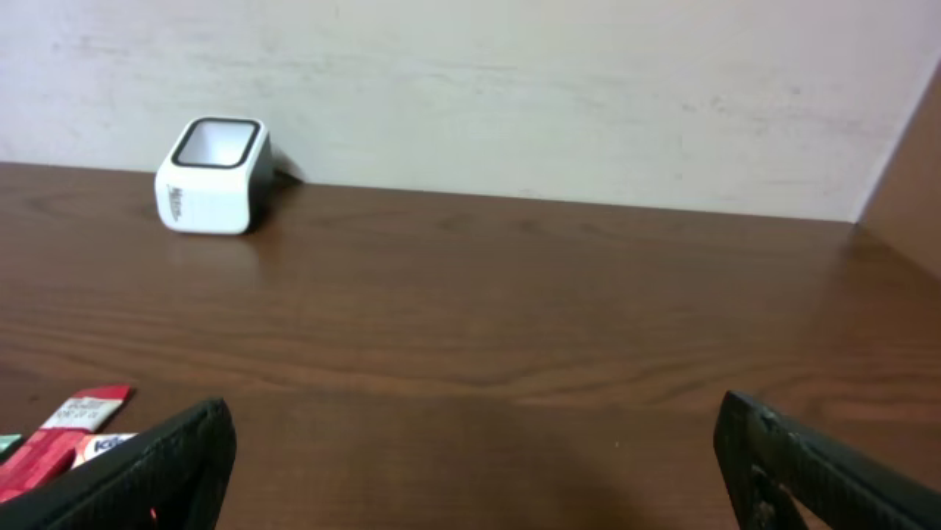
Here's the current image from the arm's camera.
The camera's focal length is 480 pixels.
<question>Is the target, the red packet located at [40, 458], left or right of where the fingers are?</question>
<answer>left</answer>
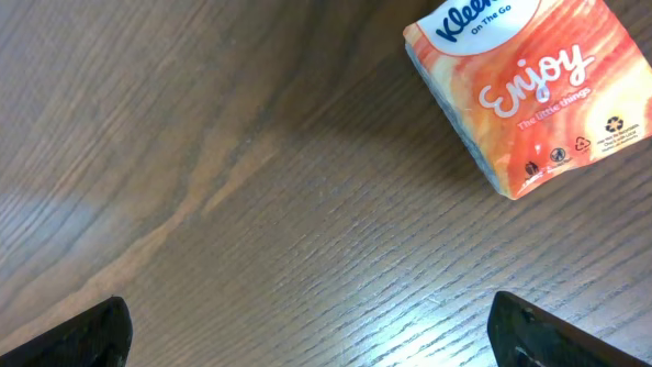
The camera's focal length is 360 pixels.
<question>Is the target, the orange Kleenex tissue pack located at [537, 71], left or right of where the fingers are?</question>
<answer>right</answer>
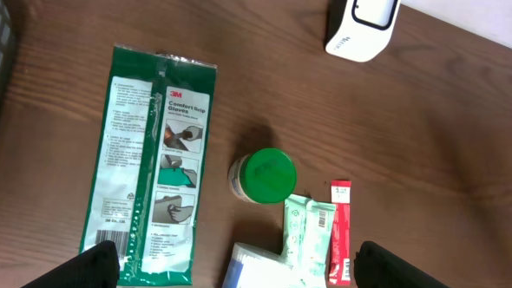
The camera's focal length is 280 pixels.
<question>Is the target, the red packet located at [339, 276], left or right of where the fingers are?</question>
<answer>right</answer>
